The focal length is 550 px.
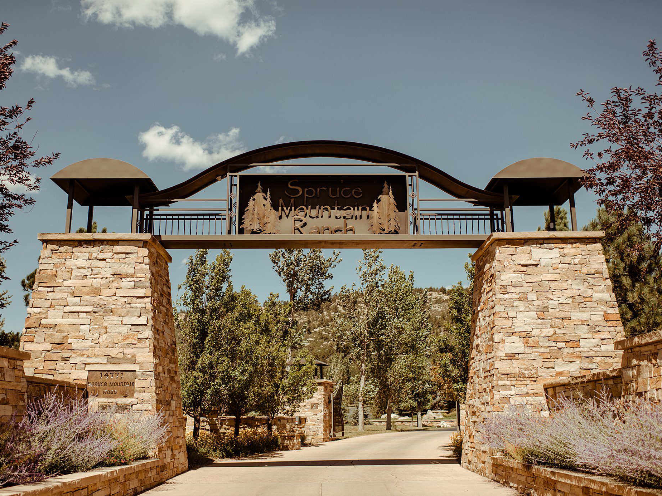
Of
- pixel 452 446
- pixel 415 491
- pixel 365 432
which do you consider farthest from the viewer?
pixel 365 432

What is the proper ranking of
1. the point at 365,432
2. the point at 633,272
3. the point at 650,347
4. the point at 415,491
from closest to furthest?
the point at 650,347, the point at 415,491, the point at 633,272, the point at 365,432

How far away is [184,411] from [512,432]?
1196 cm

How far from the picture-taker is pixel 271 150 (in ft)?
43.0

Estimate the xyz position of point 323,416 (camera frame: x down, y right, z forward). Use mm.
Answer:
(7694, -367, 24828)

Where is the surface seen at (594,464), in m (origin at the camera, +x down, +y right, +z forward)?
(2.49, 3.02, 6.35)

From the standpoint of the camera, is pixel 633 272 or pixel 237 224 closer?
pixel 237 224

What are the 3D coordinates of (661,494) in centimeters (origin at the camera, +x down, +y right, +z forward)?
(215, 287, 482)

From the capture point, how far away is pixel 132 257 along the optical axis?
12.2 metres

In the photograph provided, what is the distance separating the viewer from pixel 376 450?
19.5 m

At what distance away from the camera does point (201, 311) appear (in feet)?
62.1

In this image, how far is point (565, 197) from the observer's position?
1347 cm

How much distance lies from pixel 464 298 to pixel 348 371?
24.4 m

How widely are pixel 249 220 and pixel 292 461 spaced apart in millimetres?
7716

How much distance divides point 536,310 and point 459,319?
7185 millimetres

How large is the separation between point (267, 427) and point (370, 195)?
11.9m

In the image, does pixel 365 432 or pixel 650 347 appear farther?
pixel 365 432

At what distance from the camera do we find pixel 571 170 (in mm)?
12645

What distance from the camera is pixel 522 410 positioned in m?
11.1

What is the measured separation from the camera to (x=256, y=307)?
20183 millimetres

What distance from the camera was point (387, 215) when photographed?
13.0 meters

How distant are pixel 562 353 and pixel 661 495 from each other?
284 inches

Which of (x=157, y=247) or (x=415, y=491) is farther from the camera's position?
(x=157, y=247)
